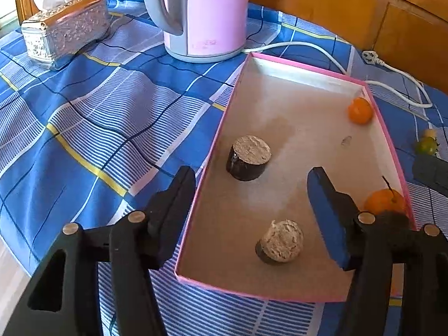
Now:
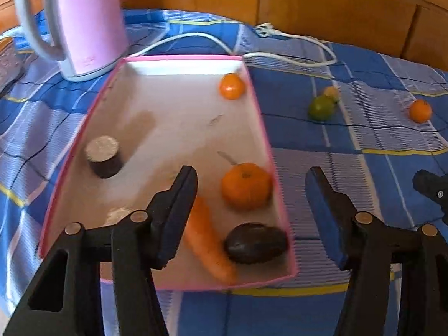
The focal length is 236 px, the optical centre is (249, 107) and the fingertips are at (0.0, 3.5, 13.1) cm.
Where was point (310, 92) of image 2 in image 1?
[413, 129]
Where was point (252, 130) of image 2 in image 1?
[380, 159]
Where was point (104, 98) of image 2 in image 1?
[237, 90]
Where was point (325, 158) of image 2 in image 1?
[427, 195]
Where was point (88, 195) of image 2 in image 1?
[225, 198]
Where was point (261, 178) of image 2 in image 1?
[402, 206]
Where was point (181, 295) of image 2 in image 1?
[323, 307]
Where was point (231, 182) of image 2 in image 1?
[382, 205]
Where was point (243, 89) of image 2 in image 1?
[370, 116]
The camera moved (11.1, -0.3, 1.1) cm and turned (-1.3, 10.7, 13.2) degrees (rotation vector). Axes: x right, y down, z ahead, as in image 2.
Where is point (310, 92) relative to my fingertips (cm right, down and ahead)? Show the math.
Same point in image 1: (413, 129)
Lens distortion: too large to triangulate
Depth ≈ 34.1 cm
Right of the camera ≈ 9.0 cm
Down from the camera ≈ -2.4 cm
From the fingertips = (right, down, depth) - fingertips = (9.0, -2.4, 34.1) - (0.0, 3.5, 13.1) = (9.0, -5.9, 21.0) cm
Would the fingertips close on that exact spot? no
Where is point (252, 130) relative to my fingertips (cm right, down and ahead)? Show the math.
Same point in image 1: (380, 159)
Lens distortion: too large to triangulate
Depth ≈ 26.1 cm
Right of the camera = (x - centre x) × depth / focal length = (252 - 249) × 26.1 / 236 = 0.3 cm
Down from the camera = (y - centre y) × depth / focal length = (130 - 107) × 26.1 / 236 = 2.5 cm
From the fingertips = (right, down, depth) - fingertips = (0.3, 2.5, 26.1) - (0.0, 3.5, 13.1) = (0.3, -1.0, 13.0) cm
Would the fingertips close on that exact spot? no
